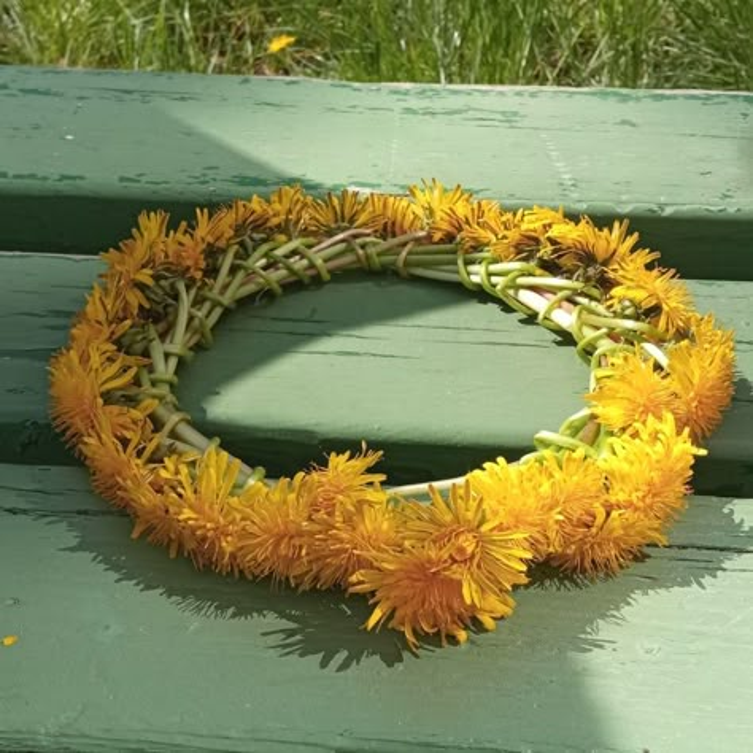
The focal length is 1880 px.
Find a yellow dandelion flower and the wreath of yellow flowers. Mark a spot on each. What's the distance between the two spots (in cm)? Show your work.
Yellow dandelion flower: pixel (445, 571), depth ≈ 54.6 cm
Wreath of yellow flowers: pixel (351, 501), depth ≈ 56.7 cm
Difference across the image ≈ 3.3 cm
Depth difference = 56.7 - 54.6 = 2.1 cm
Total distance = sqrt(difference across the image^2 + depth difference^2) = sqrt(3.3^2 + 2.1^2) = 3.9 cm
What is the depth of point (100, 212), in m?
0.763
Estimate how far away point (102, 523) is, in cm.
60.3
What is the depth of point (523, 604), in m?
0.569
